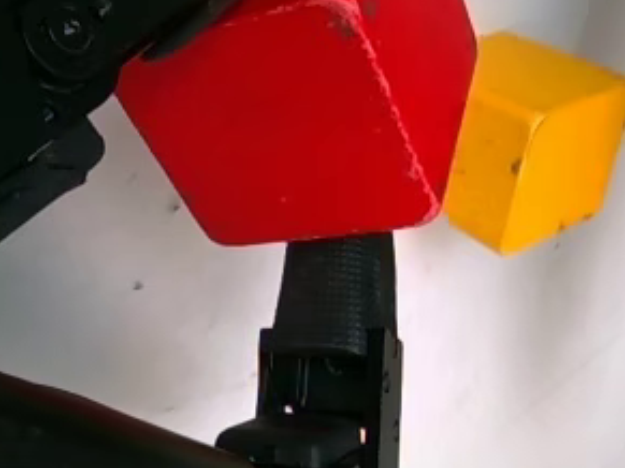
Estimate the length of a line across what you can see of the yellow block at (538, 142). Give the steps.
Physical size ≈ 6.5 cm
Edge pixels: (511, 251), (561, 52)
Size in pixels = √((561 − 511)² + (251 − 52)²) = 205 px
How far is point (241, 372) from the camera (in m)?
0.30
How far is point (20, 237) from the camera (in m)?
0.22
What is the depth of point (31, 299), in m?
0.23
